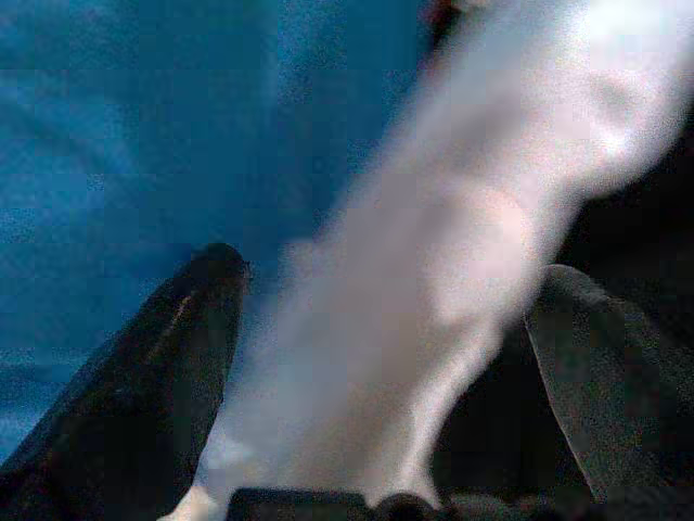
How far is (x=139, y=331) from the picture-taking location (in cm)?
6.8

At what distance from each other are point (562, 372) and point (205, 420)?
70mm

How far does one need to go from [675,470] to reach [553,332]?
32 millimetres

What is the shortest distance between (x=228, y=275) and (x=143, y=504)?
0.04 m

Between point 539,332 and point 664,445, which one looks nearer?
point 664,445

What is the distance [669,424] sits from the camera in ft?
0.20

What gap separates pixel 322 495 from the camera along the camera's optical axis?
0.06m

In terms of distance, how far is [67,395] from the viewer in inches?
2.39

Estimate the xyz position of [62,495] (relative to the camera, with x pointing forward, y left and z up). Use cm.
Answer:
(5.5, 3.5, -3.0)

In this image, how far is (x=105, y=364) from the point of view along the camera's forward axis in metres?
0.06

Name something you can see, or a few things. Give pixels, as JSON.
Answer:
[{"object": "white garment", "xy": [434, 272]}]

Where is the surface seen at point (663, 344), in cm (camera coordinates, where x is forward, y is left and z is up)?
(6.9, -5.0, -1.4)

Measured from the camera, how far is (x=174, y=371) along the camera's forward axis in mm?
66

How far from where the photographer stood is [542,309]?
96 mm

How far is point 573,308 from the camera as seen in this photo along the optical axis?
0.09 meters

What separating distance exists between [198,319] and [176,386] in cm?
1.2

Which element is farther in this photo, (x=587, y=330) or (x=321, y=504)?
(x=587, y=330)
